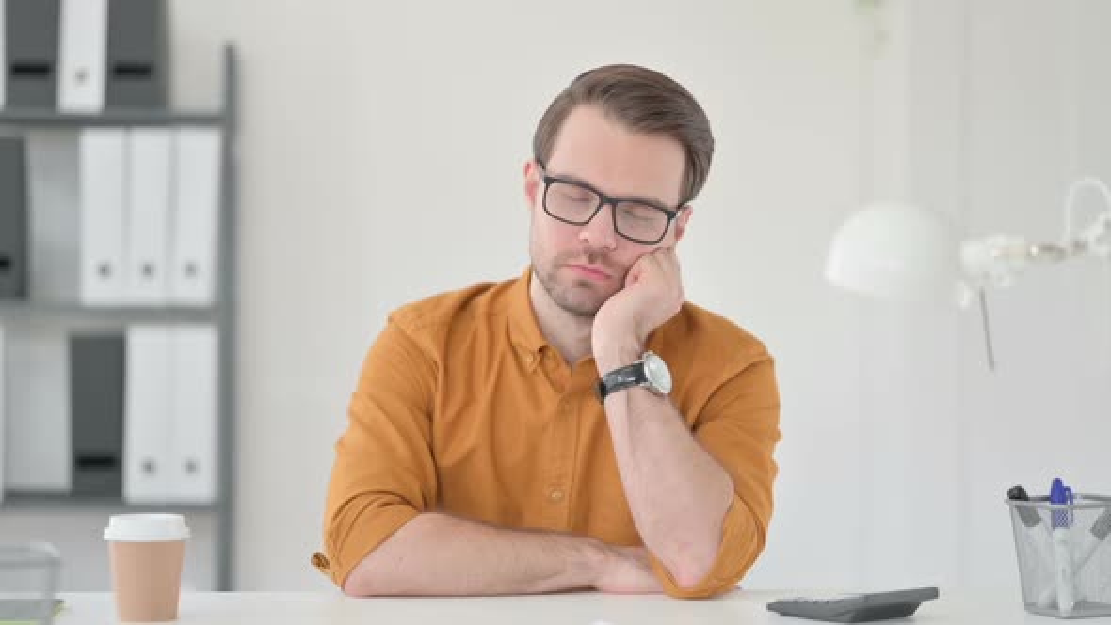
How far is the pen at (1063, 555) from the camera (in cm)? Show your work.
Opposite edges: (1061, 478), (1063, 616)
True span across the view ≈ 16.0 cm
Span in the image = √((1063 - 1061)² + (616 - 478)²) = 138 px
Focal length ≈ 1520 px
Distance = focal length · true span / span in the image = 1520 · 16.0 / 138 = 176.2 cm
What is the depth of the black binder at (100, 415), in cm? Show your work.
Opposite edges: (97, 333), (97, 496)
True span across the view ≈ 37.1 cm
Span in the image = 496 - 333 = 163 px
Distance = focal length · true span / span in the image = 1520 · 37.1 / 163 = 346.0 cm
